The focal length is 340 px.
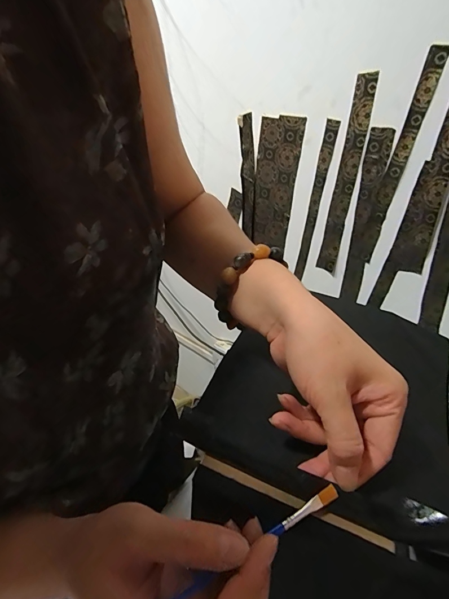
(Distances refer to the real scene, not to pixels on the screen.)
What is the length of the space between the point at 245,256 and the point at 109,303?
0.380 ft

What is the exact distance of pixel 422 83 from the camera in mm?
604

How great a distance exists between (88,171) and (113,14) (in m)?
0.09

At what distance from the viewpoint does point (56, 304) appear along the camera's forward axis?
0.721ft

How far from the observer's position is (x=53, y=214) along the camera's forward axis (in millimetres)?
200

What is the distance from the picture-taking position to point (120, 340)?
28.3cm

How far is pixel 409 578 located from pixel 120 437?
1.419 feet

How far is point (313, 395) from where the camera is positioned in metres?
0.21

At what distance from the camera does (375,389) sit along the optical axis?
21.9cm

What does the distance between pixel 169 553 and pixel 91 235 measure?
189 mm

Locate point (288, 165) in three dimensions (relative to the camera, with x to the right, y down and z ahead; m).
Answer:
(0.153, -0.321, 0.813)

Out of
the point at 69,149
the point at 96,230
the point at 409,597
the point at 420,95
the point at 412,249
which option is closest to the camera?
the point at 69,149

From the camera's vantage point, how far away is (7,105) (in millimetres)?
167

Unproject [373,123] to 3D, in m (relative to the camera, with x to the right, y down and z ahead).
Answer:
(0.294, -0.349, 0.672)

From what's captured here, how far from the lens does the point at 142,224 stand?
0.26m

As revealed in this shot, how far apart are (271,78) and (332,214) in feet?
1.12

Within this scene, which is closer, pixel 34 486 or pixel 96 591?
pixel 96 591

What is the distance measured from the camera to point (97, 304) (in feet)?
0.80

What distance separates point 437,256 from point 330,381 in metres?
0.63

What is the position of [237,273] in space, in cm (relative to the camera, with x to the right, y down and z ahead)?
(1.1, -2.2, 29.1)

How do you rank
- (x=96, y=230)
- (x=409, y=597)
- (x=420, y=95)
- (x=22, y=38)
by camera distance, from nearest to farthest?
(x=22, y=38) < (x=96, y=230) < (x=409, y=597) < (x=420, y=95)

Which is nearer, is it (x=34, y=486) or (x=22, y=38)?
(x=22, y=38)
